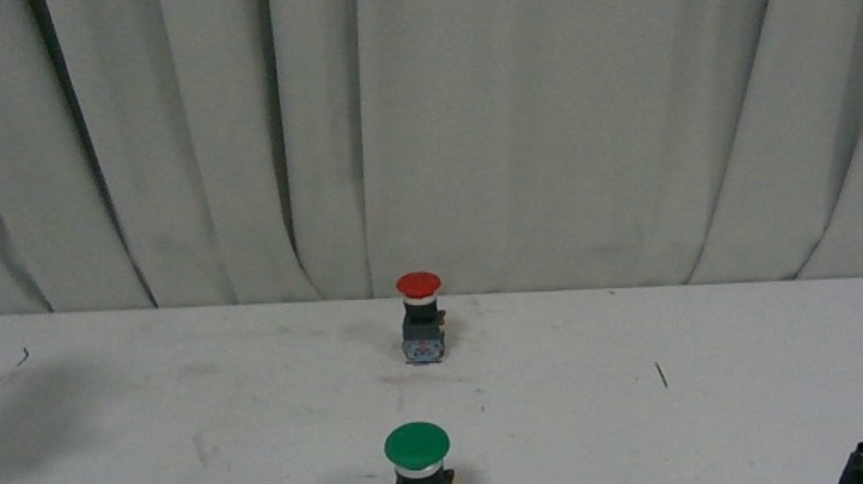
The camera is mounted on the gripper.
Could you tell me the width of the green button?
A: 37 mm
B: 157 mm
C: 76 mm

A

